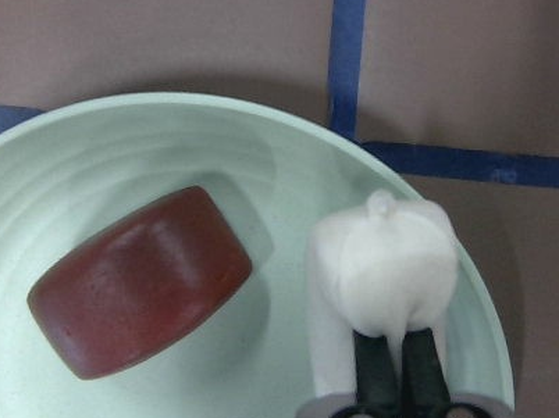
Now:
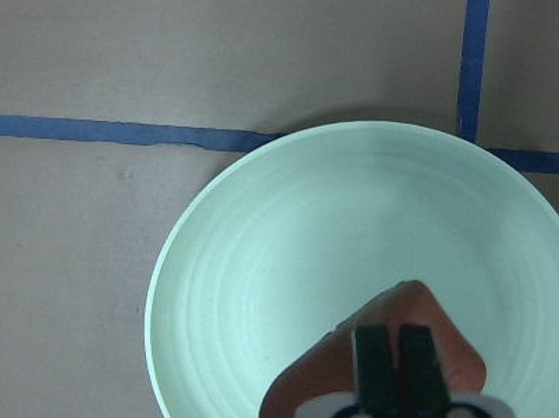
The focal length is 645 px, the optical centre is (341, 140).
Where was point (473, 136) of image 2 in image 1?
[352, 124]
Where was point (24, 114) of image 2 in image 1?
out of view
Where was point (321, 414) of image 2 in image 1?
on the gripper
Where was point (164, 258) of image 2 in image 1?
out of view
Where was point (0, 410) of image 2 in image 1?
out of view
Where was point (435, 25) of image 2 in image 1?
out of view
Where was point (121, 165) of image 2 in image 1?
out of view
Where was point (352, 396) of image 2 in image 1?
on the gripper
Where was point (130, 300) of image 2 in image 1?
out of view
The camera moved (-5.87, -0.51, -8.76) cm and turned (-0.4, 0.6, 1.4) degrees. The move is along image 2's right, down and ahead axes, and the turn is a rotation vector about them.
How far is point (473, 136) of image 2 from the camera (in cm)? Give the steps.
In image 1: (352, 124)
Lens distortion: small
Without the rotation = (352, 124) rotated by (0.4, -0.6, -1.4) degrees = (345, 119)
Parallax in x = 345 - 473 = -128 px
Pixels from centre = 345 - 341 = 4 px
Depth = (focal length * move right - pixels from centre * move ahead) / parallax = (645 * (-5.87) - 4 * (-8.76)) / (-128) = (-3786.15 - (-35.04)) / (-128) = -3751.11 / (-128) = 29.3 cm
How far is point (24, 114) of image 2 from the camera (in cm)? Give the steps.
In image 1: out of view, so can't triangulate
Estimated depth: about 29.5 cm
